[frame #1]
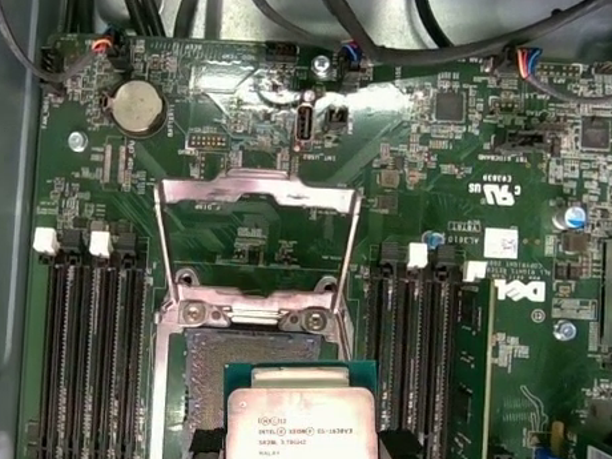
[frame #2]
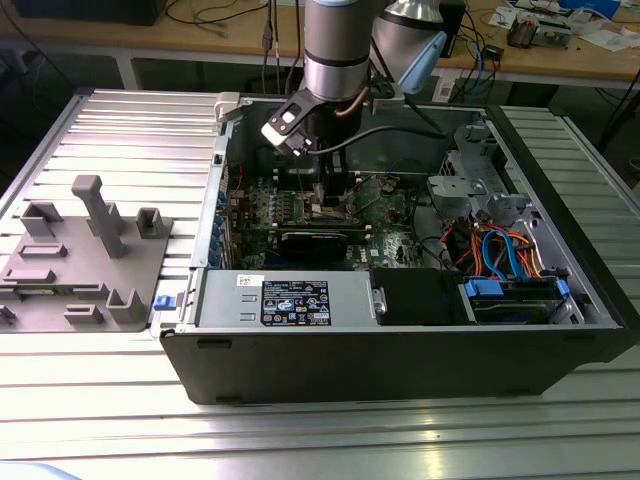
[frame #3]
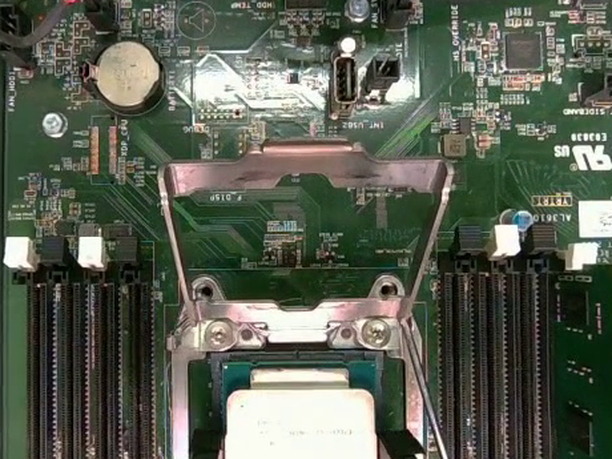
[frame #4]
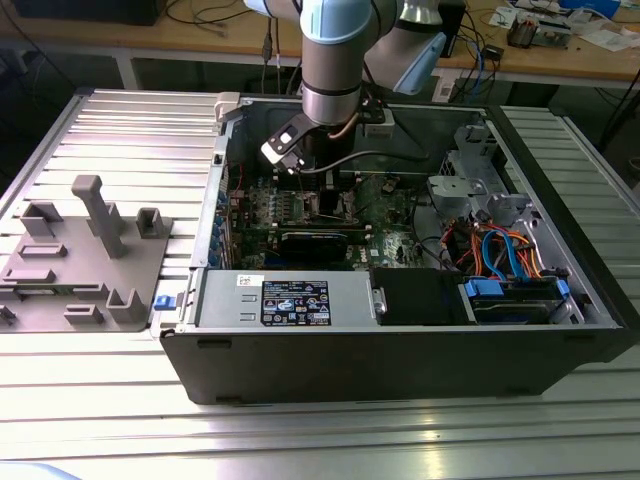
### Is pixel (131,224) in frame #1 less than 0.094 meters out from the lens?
nope

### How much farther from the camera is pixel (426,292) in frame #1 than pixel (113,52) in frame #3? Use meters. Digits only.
0.048

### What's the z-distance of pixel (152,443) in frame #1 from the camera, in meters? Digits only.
0.196

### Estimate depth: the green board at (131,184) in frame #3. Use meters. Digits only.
0.160

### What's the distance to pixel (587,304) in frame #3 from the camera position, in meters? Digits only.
0.145

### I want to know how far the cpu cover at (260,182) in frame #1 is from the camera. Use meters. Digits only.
0.205

